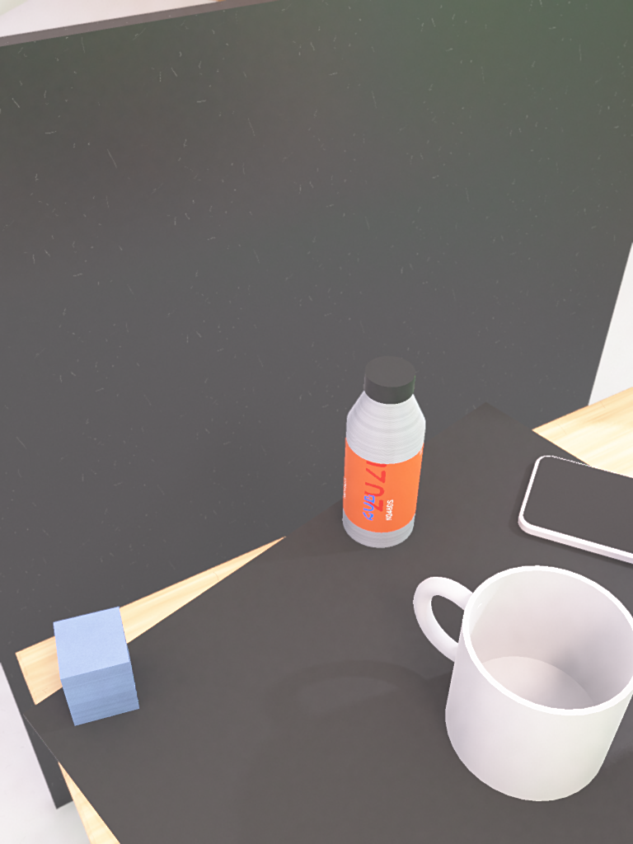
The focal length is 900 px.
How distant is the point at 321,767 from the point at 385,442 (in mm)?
186

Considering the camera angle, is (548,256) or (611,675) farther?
(548,256)

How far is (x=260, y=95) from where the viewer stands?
2.448ft

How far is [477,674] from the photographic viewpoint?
1.430 feet

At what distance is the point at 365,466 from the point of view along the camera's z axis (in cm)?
55.5

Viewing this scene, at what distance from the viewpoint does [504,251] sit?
101.9 cm

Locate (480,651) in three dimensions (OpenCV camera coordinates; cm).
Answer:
(9.4, 13.2, 51.7)

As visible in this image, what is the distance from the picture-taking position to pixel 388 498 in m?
0.568

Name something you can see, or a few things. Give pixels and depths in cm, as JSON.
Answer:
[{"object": "mug", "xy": [541, 662], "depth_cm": 52.9}]

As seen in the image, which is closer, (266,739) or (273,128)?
(266,739)

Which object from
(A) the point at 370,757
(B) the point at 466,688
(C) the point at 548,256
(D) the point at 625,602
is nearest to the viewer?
(B) the point at 466,688

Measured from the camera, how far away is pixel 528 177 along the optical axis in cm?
97.0

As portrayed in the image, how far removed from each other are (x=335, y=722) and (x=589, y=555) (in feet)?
0.687

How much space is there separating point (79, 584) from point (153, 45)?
0.564 meters

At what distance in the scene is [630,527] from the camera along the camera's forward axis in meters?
0.605

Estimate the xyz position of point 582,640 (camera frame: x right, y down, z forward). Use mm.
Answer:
(147, 121, 499)

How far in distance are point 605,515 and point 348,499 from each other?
178 mm

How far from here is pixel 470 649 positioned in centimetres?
44.2
